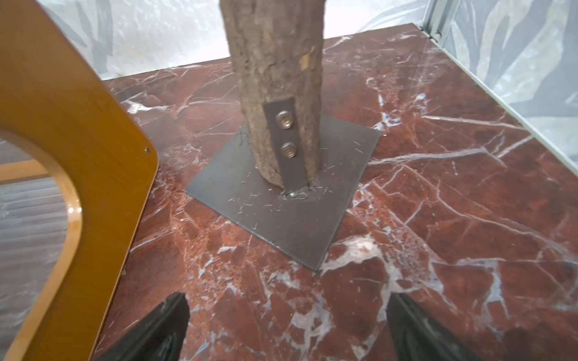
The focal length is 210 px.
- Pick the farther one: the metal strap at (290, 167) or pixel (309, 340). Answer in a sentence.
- The metal strap at (290, 167) is deeper.
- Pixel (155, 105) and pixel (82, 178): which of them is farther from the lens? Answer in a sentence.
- My answer is pixel (155, 105).
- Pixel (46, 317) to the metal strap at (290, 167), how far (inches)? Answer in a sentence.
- It comes to 6.5 in.
